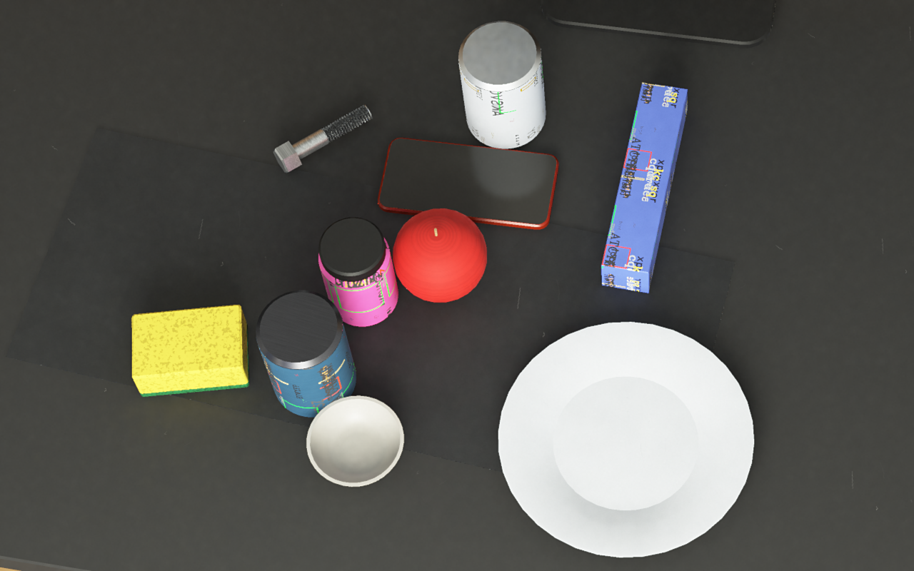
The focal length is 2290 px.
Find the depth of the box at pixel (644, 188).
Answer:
around 2.05 m
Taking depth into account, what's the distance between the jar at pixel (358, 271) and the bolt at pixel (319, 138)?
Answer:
around 0.21 m
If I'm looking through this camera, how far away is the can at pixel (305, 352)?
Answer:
around 1.92 m
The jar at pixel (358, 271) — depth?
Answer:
around 1.96 m
